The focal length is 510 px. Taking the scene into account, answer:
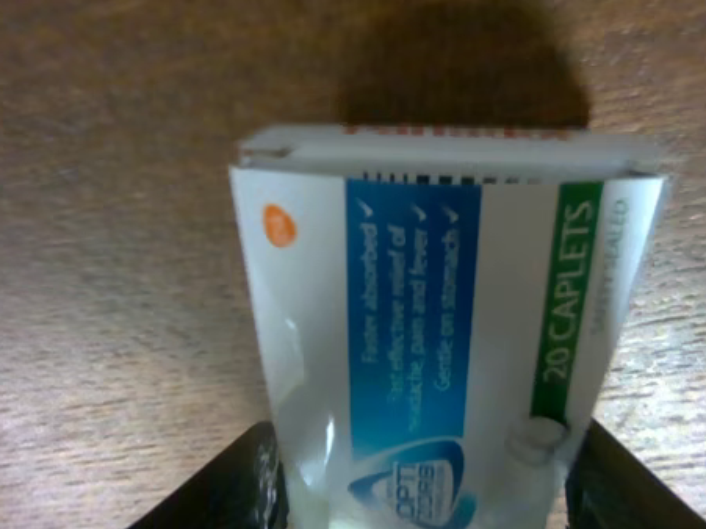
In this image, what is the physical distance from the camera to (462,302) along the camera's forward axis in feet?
0.202

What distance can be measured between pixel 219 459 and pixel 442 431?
0.034m

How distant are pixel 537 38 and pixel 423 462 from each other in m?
0.065

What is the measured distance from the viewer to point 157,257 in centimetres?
10.1

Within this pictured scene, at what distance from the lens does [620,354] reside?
0.307 ft

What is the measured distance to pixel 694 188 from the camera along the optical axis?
0.079 metres

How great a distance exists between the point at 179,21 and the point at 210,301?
50 mm

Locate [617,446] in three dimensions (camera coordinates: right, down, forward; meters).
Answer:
(0.042, 0.029, 0.076)

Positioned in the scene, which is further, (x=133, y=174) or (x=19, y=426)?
(x=19, y=426)

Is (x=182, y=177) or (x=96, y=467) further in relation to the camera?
(x=96, y=467)

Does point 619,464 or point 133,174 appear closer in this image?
point 619,464

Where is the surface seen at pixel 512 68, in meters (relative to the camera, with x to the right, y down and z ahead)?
(0.025, -0.030, 0.077)

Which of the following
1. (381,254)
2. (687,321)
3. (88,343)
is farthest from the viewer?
(88,343)

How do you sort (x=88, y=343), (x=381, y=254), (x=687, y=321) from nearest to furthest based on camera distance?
(x=381, y=254)
(x=687, y=321)
(x=88, y=343)

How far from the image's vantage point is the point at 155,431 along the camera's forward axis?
12.0 centimetres

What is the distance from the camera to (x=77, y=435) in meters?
0.125

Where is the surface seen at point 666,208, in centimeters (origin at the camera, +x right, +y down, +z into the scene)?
(5.3, -0.9, 8.1)

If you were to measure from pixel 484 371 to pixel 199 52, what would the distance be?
0.066 m

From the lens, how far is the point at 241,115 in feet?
0.285

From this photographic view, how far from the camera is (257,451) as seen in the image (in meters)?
0.083

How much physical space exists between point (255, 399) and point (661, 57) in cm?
9.9

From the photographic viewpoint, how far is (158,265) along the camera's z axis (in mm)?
102
